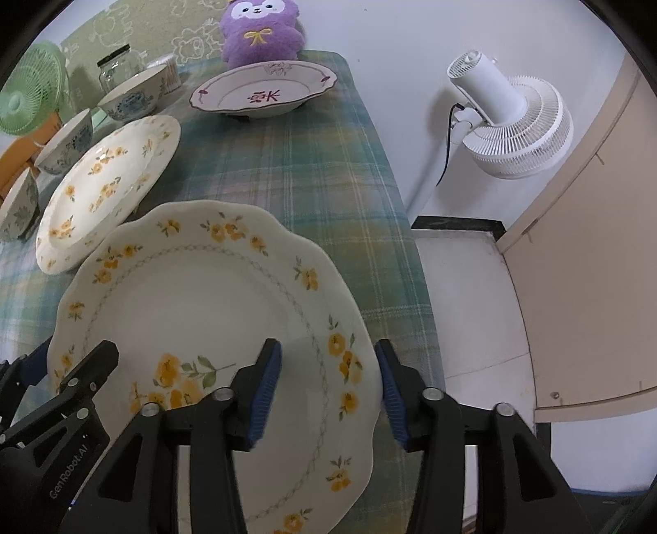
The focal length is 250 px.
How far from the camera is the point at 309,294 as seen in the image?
0.123 metres

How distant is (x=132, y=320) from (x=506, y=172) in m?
0.580

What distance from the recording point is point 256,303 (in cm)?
13.3

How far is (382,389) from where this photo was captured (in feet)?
0.315

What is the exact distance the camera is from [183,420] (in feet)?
0.215

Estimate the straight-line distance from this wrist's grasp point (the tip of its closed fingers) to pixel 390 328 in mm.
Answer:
39

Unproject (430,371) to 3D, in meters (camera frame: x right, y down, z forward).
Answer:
(0.060, 0.052, 0.132)

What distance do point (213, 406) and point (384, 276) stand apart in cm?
12.1

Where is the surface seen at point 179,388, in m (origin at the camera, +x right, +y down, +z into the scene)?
(-0.084, 0.061, 0.117)

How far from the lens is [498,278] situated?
97.2 centimetres

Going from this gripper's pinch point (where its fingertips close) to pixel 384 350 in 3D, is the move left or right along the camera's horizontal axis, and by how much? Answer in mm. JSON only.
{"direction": "right", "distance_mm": 24}

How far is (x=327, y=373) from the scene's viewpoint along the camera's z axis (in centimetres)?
11.2

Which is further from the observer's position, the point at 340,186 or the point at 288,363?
the point at 340,186

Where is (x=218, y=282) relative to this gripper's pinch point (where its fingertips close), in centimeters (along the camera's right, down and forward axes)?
(-6.4, -3.6, 0.9)

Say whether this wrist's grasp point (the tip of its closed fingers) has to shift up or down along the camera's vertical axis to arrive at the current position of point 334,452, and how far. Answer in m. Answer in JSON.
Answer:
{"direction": "down", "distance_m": 0.039}

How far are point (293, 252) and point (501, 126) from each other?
0.504 m

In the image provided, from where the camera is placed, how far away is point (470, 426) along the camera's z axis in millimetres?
64

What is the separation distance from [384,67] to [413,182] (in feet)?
1.403

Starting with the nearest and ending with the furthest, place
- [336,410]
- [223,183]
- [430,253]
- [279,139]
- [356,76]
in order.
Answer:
[336,410] → [223,183] → [279,139] → [356,76] → [430,253]

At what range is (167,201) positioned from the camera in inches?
6.95

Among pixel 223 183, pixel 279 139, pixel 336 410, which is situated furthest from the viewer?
pixel 279 139

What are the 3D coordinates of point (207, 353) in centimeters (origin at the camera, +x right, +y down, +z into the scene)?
(-6.6, 4.0, 12.7)

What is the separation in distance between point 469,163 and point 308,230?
798mm

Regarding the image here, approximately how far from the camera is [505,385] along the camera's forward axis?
0.779 m

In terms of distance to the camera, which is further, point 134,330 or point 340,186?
point 340,186

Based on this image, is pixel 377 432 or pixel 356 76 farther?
pixel 356 76

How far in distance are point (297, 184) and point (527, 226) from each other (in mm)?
1100
